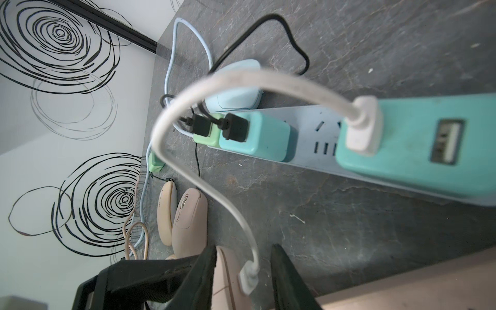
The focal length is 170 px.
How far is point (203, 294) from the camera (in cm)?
7.0
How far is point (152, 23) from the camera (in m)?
0.587
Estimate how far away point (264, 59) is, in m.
0.212
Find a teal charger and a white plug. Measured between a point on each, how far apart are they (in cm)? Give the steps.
Teal charger: at (436, 154), depth ≈ 5.0 cm
White plug: at (364, 131), depth ≈ 4.7 cm
Difference in the image plane ≈ 2.3 cm
Depth difference = 5.0 − 4.7 = 0.3 cm
Straight-line distance = √(difference in the image plane² + depth difference²) = √(2.3² + 0.3²) = 2.3 cm
